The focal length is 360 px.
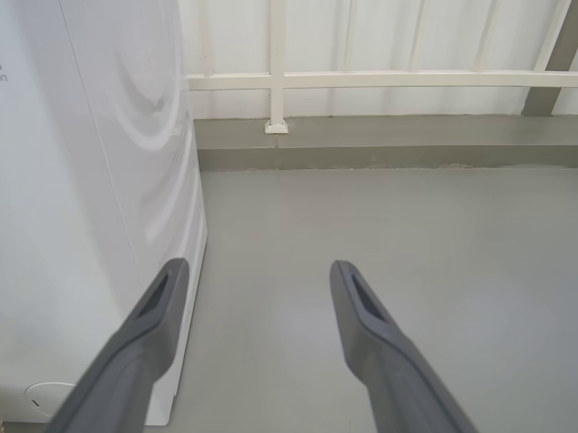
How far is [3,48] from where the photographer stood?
6.85 inches

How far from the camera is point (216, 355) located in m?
0.54

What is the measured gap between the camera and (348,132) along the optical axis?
41.08 inches

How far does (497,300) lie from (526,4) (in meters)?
0.80

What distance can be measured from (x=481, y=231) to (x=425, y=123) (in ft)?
1.41

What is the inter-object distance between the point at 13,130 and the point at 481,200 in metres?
0.94

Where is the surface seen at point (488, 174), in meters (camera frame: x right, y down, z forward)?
(0.525, -0.111, 0.996)

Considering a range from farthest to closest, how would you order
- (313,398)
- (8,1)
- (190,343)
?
(190,343) → (313,398) → (8,1)

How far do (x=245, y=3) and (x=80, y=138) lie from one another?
78.3cm

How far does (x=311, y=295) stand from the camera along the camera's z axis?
644 millimetres

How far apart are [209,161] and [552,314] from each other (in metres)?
0.80

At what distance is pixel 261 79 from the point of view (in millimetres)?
923

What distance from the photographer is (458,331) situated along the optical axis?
0.59m

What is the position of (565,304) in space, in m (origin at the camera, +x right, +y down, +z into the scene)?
(0.469, 0.151, 0.645)

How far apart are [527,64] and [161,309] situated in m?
1.26

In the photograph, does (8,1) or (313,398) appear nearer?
(8,1)

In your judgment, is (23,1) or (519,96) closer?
(23,1)

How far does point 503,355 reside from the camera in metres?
0.56

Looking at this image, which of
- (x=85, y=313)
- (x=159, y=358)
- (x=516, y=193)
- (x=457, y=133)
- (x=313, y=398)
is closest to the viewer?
(x=159, y=358)

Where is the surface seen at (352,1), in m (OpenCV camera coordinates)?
(0.157, -0.531, 0.887)

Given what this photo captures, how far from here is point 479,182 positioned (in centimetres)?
96.0

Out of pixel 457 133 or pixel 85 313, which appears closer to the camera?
pixel 85 313

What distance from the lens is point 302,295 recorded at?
2.108 feet
